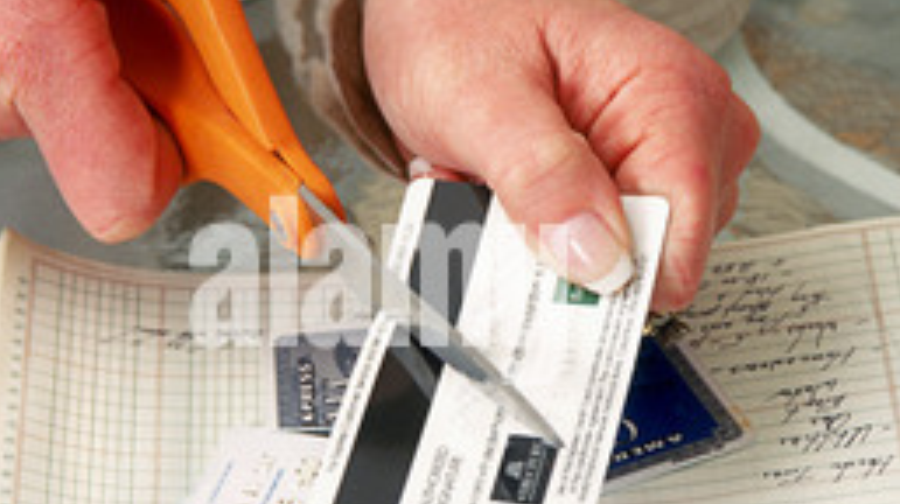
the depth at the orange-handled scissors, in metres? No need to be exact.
Roughly 0.55 m
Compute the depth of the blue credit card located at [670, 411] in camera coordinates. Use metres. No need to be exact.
Roughly 0.56 m
